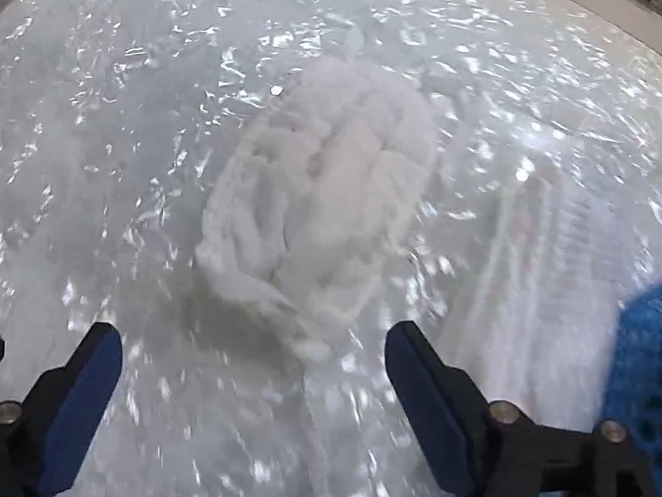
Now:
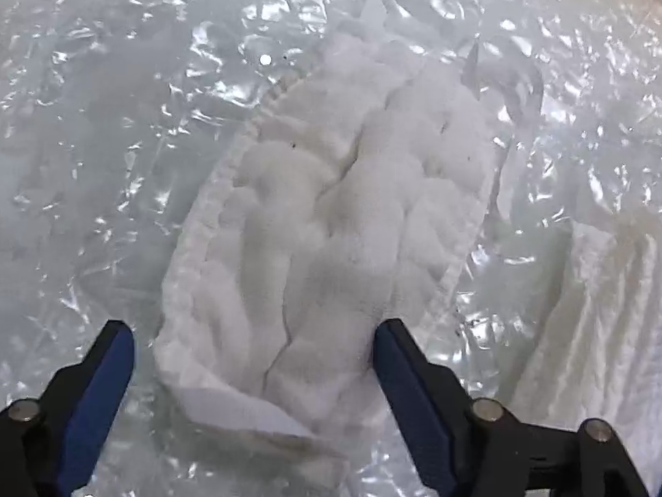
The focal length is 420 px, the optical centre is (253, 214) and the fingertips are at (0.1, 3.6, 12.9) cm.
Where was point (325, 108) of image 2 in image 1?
[313, 105]
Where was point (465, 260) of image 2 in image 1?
[415, 210]
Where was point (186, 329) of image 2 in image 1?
[217, 242]
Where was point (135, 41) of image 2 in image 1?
[178, 59]
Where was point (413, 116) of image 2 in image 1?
[376, 110]
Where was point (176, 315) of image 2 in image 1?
[211, 233]
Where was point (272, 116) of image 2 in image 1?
[279, 111]
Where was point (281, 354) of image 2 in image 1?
[281, 258]
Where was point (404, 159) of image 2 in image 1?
[368, 136]
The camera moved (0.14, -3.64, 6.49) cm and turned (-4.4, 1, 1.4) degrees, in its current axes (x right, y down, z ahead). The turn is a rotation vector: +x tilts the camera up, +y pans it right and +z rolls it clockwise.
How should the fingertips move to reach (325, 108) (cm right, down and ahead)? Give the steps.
Same point in image 1: (313, 105)
Lens distortion: small
With the camera's turn undone = (313, 105) rotated by (4.4, -1, -1.4) degrees = (304, 69)
Disparity in y = 69 - 108 = -39 px
Pixels from centre = 69 - 214 = -145 px
Depth = (focal length * move down - pixels from centre * move ahead) / disparity = (420 * (-3.64) - (-145) * 6.49) / (-39) = (-1528.8 - (-941.05)) / (-39) = -587.75 / (-39) = 15.1 cm
Right of the camera = (x - centre x) * depth / focal length = (325 - 253) * 15.1 / 420 = 2.6 cm
Down from the camera = (y - centre y) * depth / focal length = (108 - 214) * 15.1 / 420 = -3.8 cm
From the fingertips = (right, down, depth) - fingertips = (2.6, -3.8, 15.1) - (0.1, 3.6, 12.9) = (2.5, -7.4, 2.2) cm
Would closing now pinch that exact spot? no
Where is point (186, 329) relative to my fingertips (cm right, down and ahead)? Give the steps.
Same point in image 1: (217, 242)
Lens distortion: small
With the camera's turn undone = (217, 242) rotated by (4.4, -1, -1.4) degrees = (210, 211)
Disparity in y = 211 - 329 = -118 px
Pixels from centre = 211 - 214 = -3 px
Depth = (focal length * move down - pixels from centre * move ahead) / disparity = (420 * (-3.64) - (-3) * 6.49) / (-118) = (-1528.8 - (-19.47)) / (-118) = -1509.33 / (-118) = 12.8 cm
Right of the camera = (x - centre x) * depth / focal length = (186 - 253) * 12.8 / 420 = -2.0 cm
Down from the camera = (y - centre y) * depth / focal length = (329 - 214) * 12.8 / 420 = 3.5 cm
From the fingertips = (right, down, depth) - fingertips = (-2.0, 3.5, 12.8) - (0.1, 3.6, 12.9) = (-2.1, -0.1, -0.1) cm
Would closing now pinch that exact spot? maybe
